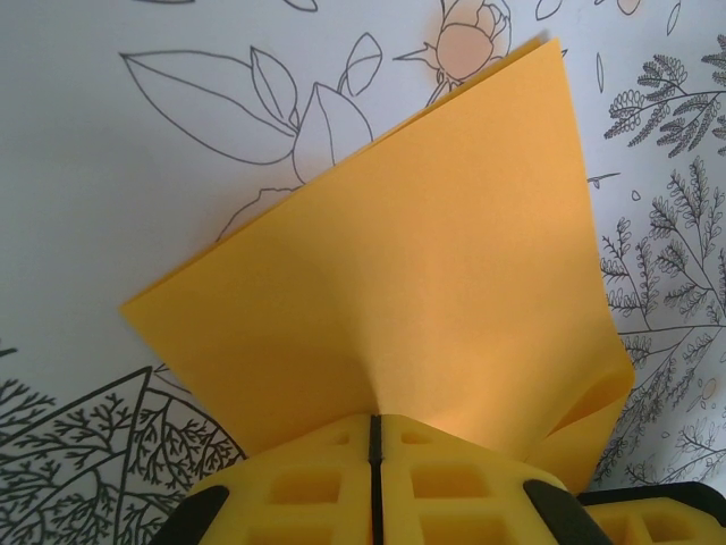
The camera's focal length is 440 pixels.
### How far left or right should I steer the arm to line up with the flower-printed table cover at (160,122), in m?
Roughly 0.031 m left for the flower-printed table cover at (160,122).

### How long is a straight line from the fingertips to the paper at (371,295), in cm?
My estimate: 3.1 cm.

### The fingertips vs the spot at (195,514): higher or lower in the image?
In the image, the fingertips appear higher than the spot at (195,514).

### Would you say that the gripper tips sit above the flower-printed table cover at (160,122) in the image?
No.

